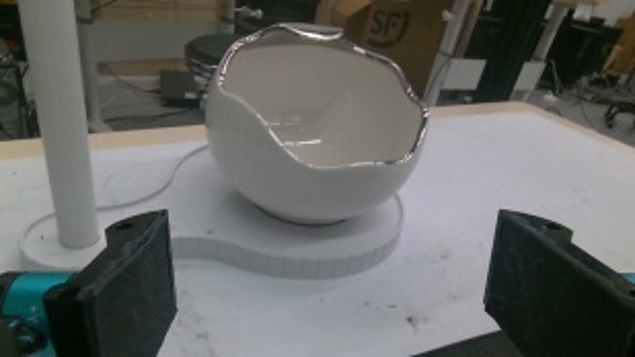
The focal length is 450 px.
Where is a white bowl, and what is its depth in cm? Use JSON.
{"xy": [317, 115], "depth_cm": 32.8}
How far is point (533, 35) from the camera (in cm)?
129.9
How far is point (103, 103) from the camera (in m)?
2.01
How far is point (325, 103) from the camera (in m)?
0.32
